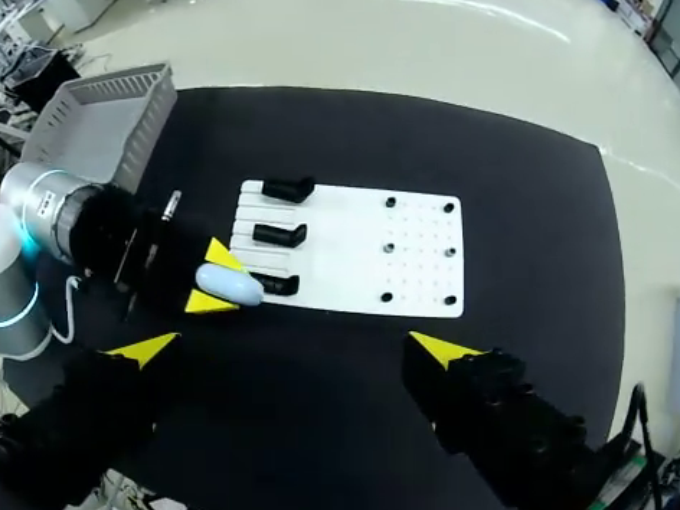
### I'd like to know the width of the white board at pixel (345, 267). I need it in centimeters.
15.5 centimeters

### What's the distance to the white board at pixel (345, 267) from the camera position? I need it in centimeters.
35.9 centimeters

